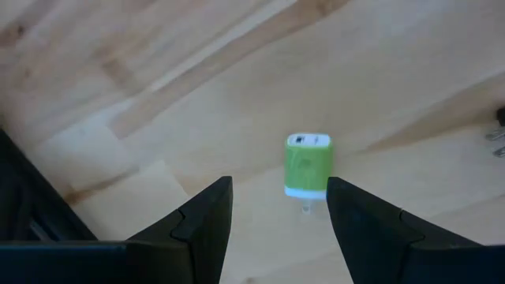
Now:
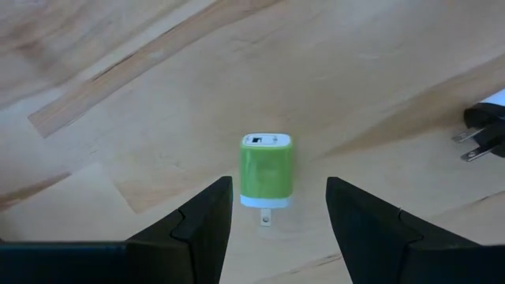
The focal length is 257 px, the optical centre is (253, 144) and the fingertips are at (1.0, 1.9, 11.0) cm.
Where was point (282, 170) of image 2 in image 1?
[321, 166]
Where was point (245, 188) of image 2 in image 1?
[290, 181]
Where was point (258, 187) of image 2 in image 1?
[300, 180]
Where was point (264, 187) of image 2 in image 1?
[306, 180]
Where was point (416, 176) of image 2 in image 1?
[449, 169]
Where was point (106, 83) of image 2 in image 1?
[171, 93]
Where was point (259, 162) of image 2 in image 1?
[302, 159]
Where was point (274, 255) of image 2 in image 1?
[313, 238]
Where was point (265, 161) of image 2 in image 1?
[306, 158]
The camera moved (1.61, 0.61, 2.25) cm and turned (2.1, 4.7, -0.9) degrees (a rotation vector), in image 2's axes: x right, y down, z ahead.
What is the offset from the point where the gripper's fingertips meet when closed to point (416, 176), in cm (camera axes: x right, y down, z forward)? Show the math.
In image 1: (449, 169)
Lens distortion: small
Corrected for the turn = (449, 169) rotated by (-2.1, -4.7, 0.9) degrees = (418, 180)
Parallax in y = 180 − 176 = 4 px, too small to triangulate
Estimated depth ≈ 15.8 cm
Right of the camera = (x − centre x) × depth ÷ focal length = (416 − 253) × 15.8 ÷ 257 = 10.0 cm
Down from the camera = (y − centre y) × depth ÷ focal length = (176 − 144) × 15.8 ÷ 257 = 2.0 cm
Offset = (right, down, depth) − fingertips = (10.0, 2.0, 15.8) − (1.0, 1.9, 11.0) = (9.0, 0.1, 4.8) cm
Is that point where the fingertips would close? no
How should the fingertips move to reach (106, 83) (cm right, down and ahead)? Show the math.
In image 1: (171, 93)
Lens distortion: small
Corrected for the turn = (171, 93) rotated by (-2.1, -4.7, 0.9) degrees = (149, 100)
Parallax in x = 149 − 106 = 43 px
Pixels from centre = 149 − 253 = -104 px
Depth = (focal length × move right − pixels from centre × move ahead) ÷ parallax = (257 × 1.61 − (-104) × 2.25) ÷ 43 = (413.77 − (-234)) ÷ 43 = 647.77 ÷ 43 = 15.1 cm
Right of the camera = (x − centre x) × depth ÷ focal length = (106 − 253) × 15.1 ÷ 257 = -8.6 cm
Down from the camera = (y − centre y) × depth ÷ focal length = (83 − 144) × 15.1 ÷ 257 = -3.6 cm
Offset = (right, down, depth) − fingertips = (-8.6, -3.6, 15.1) − (1.0, 1.9, 11.0) = (-9.6, -5.5, 4.1) cm
Is that point where the fingertips would close? no
